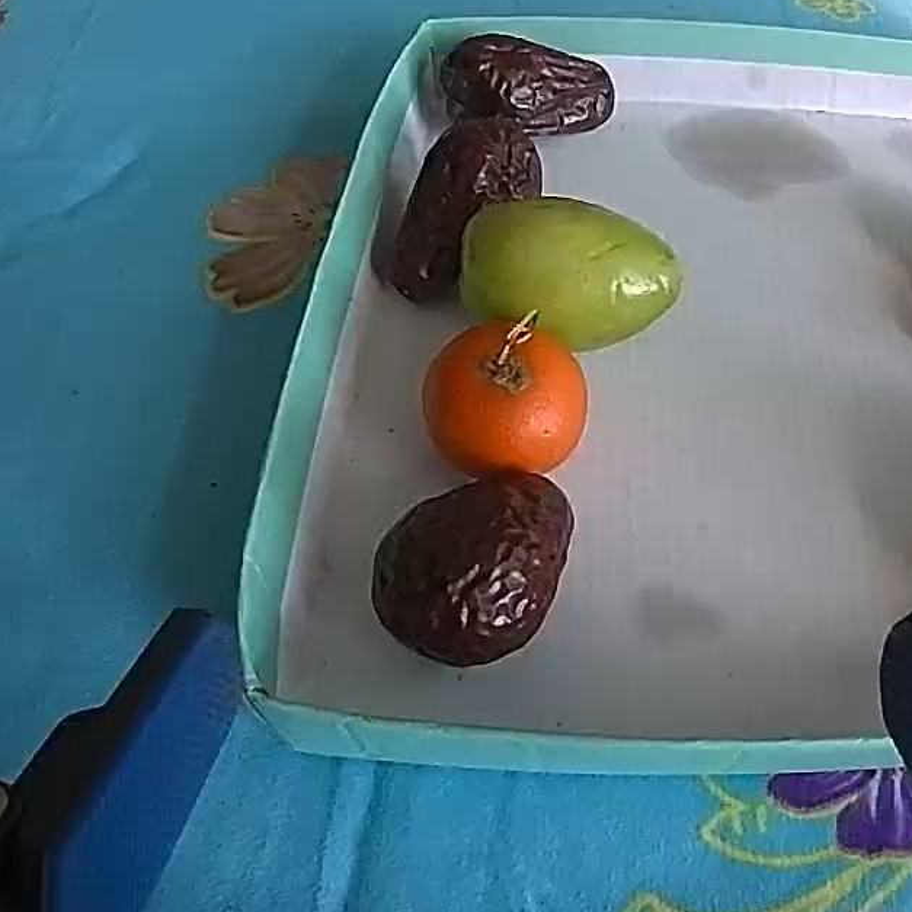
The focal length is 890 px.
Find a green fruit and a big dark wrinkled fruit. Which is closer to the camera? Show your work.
Green fruit: pixel (576, 266), depth ≈ 20.4 cm
Big dark wrinkled fruit: pixel (544, 89), depth ≈ 26.9 cm
Depths: 20.4 < 26.9
Answer: green fruit
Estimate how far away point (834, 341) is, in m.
0.231
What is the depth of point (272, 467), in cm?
17.4
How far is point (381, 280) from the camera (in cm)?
24.3
